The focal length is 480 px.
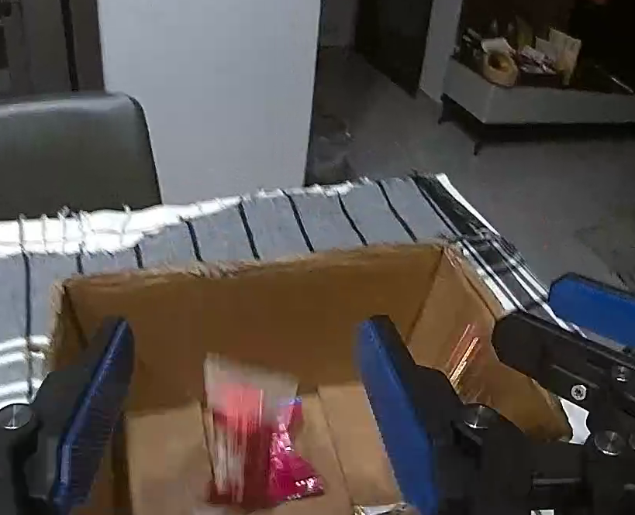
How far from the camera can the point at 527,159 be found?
2.329 meters

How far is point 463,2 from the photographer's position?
2103 mm

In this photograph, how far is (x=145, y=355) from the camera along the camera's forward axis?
280mm

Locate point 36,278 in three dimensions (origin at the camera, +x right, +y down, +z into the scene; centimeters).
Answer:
(-27.8, 2.7, 41.9)

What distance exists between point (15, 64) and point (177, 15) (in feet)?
1.977

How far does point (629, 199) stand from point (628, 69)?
3.525 ft

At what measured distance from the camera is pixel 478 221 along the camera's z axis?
57.8 cm

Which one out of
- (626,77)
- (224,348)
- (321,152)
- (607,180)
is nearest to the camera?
(224,348)

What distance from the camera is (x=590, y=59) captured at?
2410 mm

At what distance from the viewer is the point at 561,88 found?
2191 millimetres

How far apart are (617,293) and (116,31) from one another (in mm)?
1217

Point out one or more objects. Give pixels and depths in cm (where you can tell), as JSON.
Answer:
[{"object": "cardboard box", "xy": [253, 298], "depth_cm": 27.0}, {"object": "red snack packet", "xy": [243, 439]}, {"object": "pink wrapper", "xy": [292, 460], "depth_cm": 30.1}]

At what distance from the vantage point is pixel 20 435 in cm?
6.8

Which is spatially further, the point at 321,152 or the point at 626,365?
the point at 321,152

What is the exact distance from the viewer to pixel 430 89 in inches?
101.52

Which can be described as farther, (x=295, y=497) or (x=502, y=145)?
(x=502, y=145)

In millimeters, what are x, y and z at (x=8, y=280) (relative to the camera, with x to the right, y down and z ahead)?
(-308, 31, 409)

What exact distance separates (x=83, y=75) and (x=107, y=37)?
0.410ft
